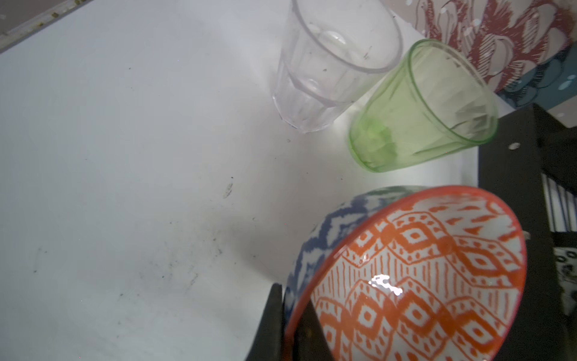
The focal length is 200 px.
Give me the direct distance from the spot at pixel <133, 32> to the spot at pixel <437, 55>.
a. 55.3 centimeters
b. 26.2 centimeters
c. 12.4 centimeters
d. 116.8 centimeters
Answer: b. 26.2 centimeters
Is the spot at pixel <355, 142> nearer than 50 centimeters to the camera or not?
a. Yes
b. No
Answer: a. Yes
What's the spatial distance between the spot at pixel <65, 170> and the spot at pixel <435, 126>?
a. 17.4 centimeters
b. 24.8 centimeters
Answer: b. 24.8 centimeters
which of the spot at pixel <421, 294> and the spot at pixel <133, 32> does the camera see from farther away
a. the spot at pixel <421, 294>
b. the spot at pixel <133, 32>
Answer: b. the spot at pixel <133, 32>
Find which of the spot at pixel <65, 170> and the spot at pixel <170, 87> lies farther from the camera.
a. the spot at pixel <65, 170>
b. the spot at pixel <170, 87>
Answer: b. the spot at pixel <170, 87>
